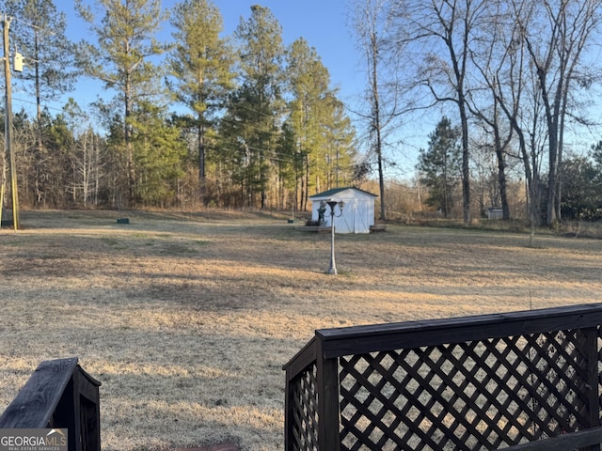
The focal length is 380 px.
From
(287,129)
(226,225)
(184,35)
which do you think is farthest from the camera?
(287,129)

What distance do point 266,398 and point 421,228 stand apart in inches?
799

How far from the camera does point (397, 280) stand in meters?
8.09

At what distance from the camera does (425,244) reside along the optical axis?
46.5 ft

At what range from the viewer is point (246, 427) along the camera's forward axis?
265cm

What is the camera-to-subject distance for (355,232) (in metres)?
19.5

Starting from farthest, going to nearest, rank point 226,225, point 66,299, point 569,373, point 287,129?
point 287,129, point 226,225, point 66,299, point 569,373

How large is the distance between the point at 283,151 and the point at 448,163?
15.5 meters

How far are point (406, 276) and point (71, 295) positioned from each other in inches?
258

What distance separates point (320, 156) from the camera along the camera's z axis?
3559cm

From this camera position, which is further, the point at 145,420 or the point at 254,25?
the point at 254,25

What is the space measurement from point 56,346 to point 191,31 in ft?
91.9

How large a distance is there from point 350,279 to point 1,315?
5918 millimetres

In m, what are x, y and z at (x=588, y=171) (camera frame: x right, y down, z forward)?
(20.51, -3.86, 27.02)

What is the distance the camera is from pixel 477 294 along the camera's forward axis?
670 centimetres

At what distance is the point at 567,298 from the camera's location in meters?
6.36

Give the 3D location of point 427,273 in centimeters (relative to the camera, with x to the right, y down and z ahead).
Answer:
(295, 113, 882)

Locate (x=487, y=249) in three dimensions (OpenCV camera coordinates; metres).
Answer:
(6.45, 0.83, 13.07)

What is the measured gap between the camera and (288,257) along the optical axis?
428 inches

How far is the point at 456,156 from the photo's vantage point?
34.9m

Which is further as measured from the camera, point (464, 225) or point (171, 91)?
point (171, 91)

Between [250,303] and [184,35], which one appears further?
[184,35]

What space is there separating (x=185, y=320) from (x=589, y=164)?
1274 inches
